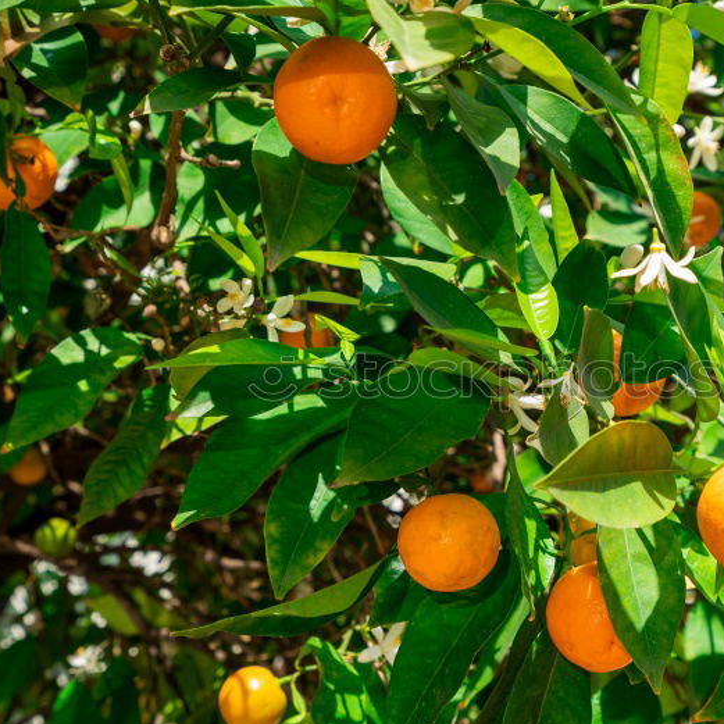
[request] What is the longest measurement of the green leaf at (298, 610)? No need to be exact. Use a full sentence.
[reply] Tip to tip, the green leaf at (298, 610) measures about 0.12 metres.
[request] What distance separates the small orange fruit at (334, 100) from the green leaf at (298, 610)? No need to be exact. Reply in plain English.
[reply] Straight-line distance, the small orange fruit at (334, 100) to the green leaf at (298, 610): 0.28 metres.
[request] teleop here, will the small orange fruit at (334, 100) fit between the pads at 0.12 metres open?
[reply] yep
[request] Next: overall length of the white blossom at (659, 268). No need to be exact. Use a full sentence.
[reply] From one end to the other, the white blossom at (659, 268) is roughly 0.05 metres.
